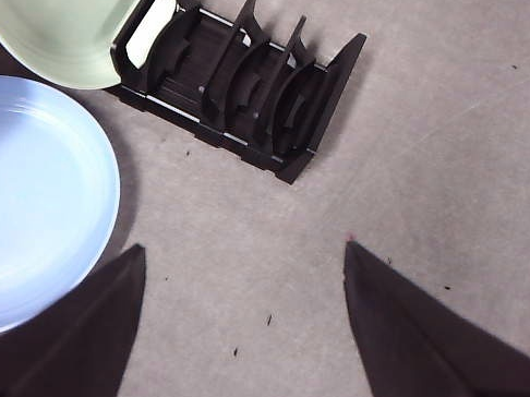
How far left/right must the TCP travel to sit in line with the blue plate seen at (x=3, y=172)?
Should be 192 millimetres to the left.
depth from camera for the blue plate seen at (x=3, y=172)
I'd estimate 393 millimetres.
